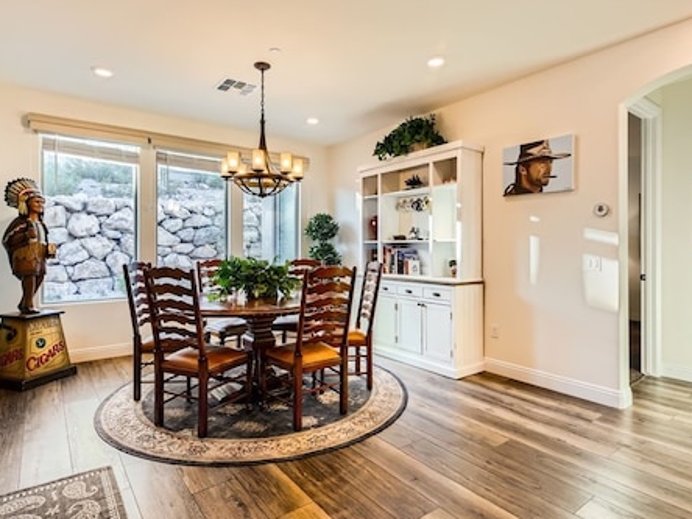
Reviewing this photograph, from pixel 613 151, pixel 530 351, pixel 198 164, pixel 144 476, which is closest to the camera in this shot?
pixel 144 476

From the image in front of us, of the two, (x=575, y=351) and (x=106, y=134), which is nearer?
(x=575, y=351)

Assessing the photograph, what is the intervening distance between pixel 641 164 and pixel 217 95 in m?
4.17

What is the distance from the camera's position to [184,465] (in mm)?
2260

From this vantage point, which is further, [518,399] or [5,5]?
[518,399]

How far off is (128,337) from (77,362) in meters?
0.53

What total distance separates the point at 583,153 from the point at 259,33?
2641 millimetres

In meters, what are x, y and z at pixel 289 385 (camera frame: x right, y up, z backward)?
(-0.47, -1.04, -3.38)

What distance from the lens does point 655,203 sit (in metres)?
3.80

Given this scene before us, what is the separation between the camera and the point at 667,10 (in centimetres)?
260

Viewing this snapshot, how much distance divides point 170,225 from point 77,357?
66.4 inches

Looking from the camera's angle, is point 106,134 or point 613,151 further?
point 106,134

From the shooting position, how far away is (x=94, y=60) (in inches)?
128

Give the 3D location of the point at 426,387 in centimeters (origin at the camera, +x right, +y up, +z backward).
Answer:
(69, -109, -355)

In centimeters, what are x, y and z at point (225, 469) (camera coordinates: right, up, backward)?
(-65, -114, -223)

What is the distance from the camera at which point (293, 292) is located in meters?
3.41

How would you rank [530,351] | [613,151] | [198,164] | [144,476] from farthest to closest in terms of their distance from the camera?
[198,164], [530,351], [613,151], [144,476]

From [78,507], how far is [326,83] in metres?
3.47

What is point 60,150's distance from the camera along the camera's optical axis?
13.3ft

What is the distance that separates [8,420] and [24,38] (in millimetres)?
2706

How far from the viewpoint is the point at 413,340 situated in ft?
13.9

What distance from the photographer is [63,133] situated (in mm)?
4004

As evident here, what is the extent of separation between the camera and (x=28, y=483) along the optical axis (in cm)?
206
